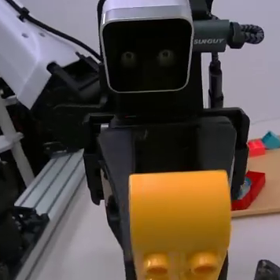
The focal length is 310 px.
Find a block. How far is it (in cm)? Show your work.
Pixel: (181, 221)
Edge pixels: (130, 234), (229, 229)
Span in pixels = sqrt((229 - 130)^2 + (234 - 229)^2) = 99 px
Real span ≈ 3.1 cm
Depth = focal length * real span / span in pixels = 310 * 3.1 / 99 = 9.7 cm
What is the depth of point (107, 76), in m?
0.16
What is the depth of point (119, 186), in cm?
14.6
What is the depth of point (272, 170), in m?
0.59
